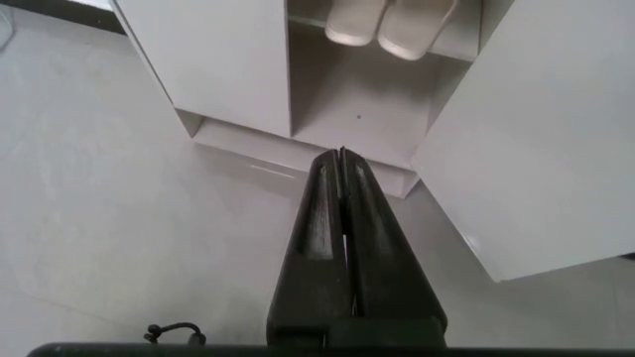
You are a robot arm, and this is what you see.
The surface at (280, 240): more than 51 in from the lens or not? Nope.
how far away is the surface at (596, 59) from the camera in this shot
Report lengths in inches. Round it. Maybe 12 in.
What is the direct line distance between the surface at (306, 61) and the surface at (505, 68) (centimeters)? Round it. About 49 cm.
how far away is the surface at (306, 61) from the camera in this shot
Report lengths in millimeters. 793 mm or so.
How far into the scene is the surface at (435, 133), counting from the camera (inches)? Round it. I'd say 23 in.
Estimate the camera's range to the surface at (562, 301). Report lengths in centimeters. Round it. About 75 cm.
